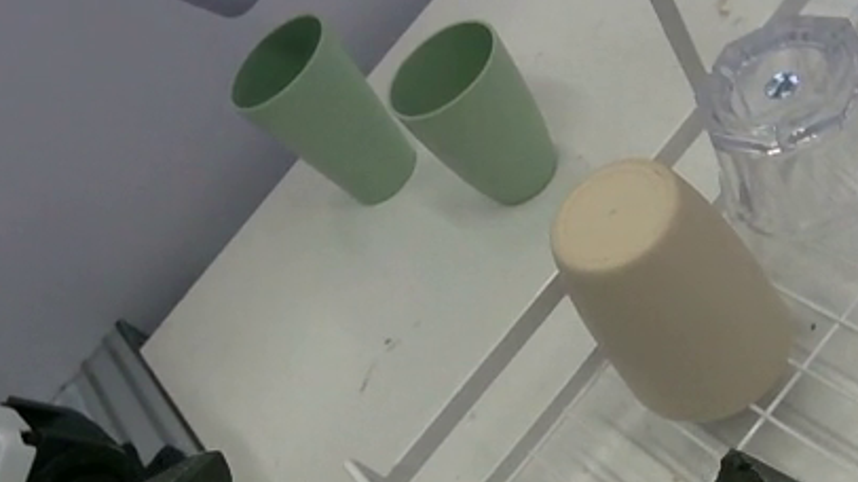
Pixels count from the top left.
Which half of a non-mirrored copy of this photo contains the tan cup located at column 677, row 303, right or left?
right
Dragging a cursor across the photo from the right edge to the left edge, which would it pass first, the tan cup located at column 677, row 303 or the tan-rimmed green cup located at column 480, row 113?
the tan cup
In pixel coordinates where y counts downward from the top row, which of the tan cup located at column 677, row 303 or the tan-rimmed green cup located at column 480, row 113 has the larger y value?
the tan cup
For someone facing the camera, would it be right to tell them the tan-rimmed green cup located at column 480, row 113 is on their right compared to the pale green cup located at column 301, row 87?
no
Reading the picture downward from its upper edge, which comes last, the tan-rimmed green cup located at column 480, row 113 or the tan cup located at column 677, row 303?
the tan cup
